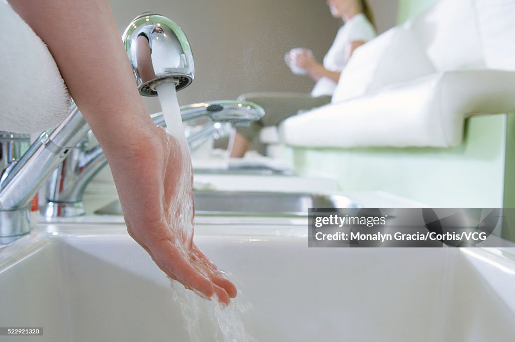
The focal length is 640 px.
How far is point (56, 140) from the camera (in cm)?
63.2
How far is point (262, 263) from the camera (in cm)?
66.7
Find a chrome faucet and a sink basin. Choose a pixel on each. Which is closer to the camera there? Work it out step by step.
Chrome faucet: at (95, 157), depth ≈ 76.3 cm
Sink basin: at (253, 203), depth ≈ 86.7 cm
Compare the depths: 76.3 < 86.7
Closer to the camera: chrome faucet
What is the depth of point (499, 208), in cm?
70.5
